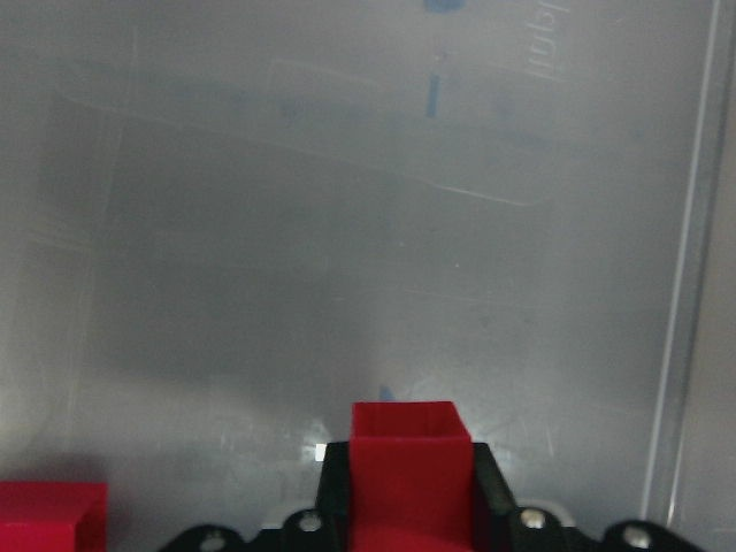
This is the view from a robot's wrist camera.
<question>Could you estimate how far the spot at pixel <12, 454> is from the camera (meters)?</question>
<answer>The camera is 0.185 meters from the spot at pixel <12, 454>.</answer>
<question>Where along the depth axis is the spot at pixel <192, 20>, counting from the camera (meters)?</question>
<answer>That's 0.196 meters.</answer>
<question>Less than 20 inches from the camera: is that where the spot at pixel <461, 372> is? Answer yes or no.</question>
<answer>yes</answer>
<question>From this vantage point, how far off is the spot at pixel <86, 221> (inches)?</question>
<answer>It's 7.5 inches away.</answer>
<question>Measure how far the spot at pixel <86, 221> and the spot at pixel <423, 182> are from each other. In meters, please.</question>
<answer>It's about 0.125 meters.</answer>
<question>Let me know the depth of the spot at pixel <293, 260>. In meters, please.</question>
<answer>Roughly 0.202 meters.</answer>
